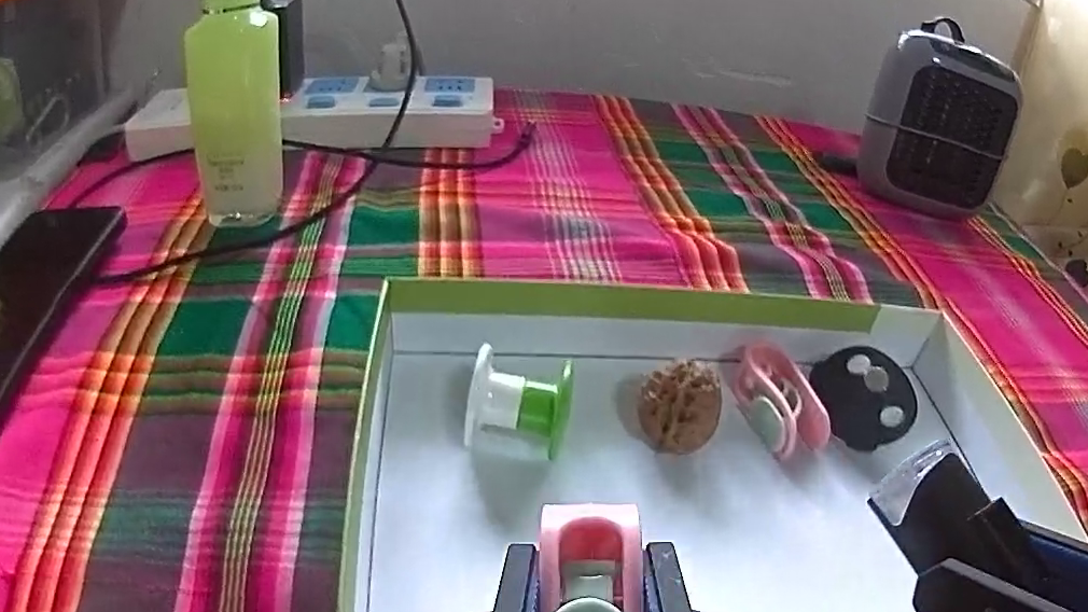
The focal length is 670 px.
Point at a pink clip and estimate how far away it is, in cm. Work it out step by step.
Location: (764, 375)
Edges: (743, 348), (811, 449)
Apparent span = √((811 − 743)² + (449 − 348)²) = 122 px
Real span ≈ 4.7 cm
Depth = focal length × real span ÷ apparent span = 670 × 4.7 ÷ 122 = 25.8 cm
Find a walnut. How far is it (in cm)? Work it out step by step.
Location: (681, 394)
Edges: (679, 361), (679, 453)
Apparent span = 453 − 361 = 92 px
Real span ≈ 3.1 cm
Depth = focal length × real span ÷ apparent span = 670 × 3.1 ÷ 92 = 22.6 cm
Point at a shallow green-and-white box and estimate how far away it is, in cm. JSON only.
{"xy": [782, 550], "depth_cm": 21.2}
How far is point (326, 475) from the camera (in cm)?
20.8
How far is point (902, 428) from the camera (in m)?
0.239
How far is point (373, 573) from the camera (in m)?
0.183
